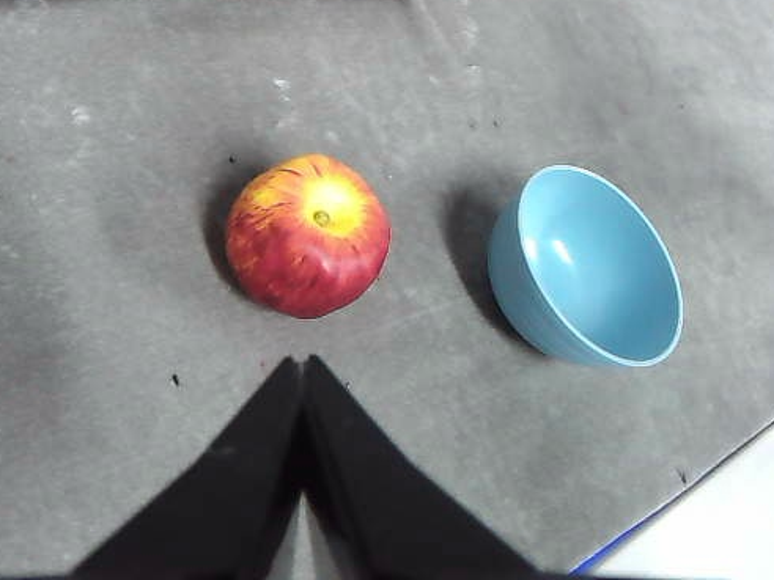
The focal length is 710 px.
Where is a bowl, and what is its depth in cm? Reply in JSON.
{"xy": [587, 267], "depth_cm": 46.3}
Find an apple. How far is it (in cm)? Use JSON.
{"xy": [309, 234], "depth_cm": 30.8}
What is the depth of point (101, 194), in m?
0.34
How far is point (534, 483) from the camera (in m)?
0.39
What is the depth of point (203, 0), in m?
0.43
